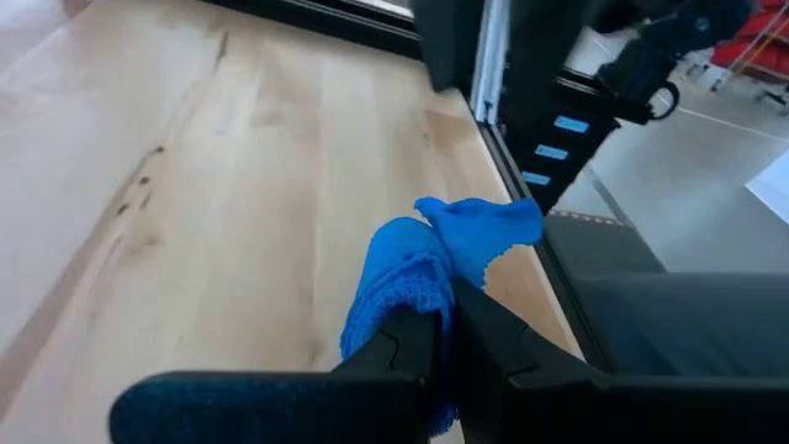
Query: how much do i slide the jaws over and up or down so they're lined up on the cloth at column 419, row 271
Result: 0.5 centimetres to the left / 1.4 centimetres up.
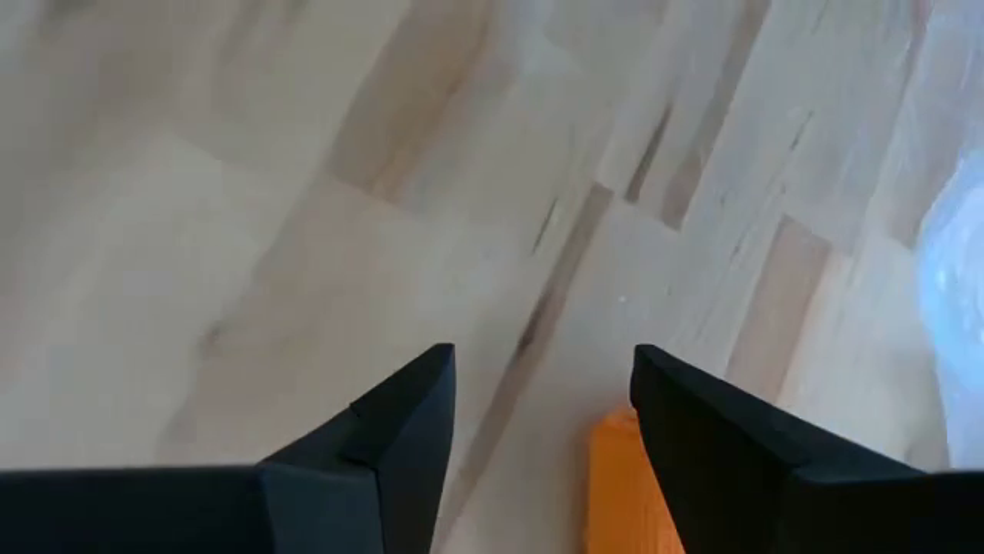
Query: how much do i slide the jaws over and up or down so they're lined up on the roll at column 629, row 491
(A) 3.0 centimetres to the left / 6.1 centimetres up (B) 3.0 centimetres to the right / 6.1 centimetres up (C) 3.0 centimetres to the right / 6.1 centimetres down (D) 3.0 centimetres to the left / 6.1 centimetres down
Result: (C) 3.0 centimetres to the right / 6.1 centimetres down
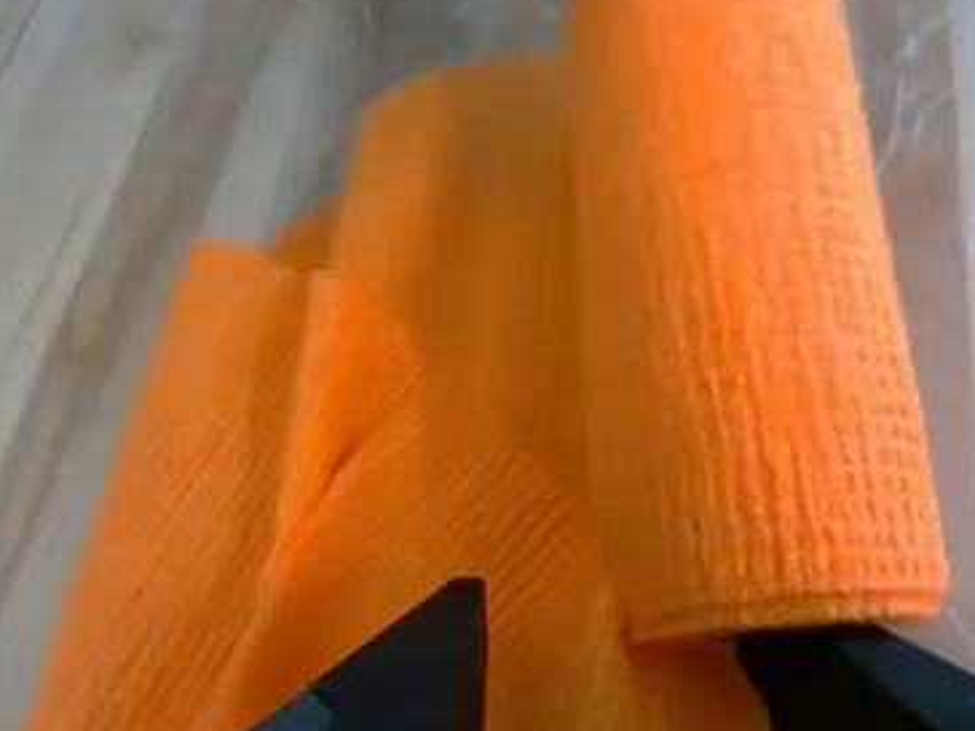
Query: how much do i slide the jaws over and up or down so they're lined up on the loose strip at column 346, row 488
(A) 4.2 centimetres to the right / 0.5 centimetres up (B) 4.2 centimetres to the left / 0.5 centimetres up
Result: (B) 4.2 centimetres to the left / 0.5 centimetres up
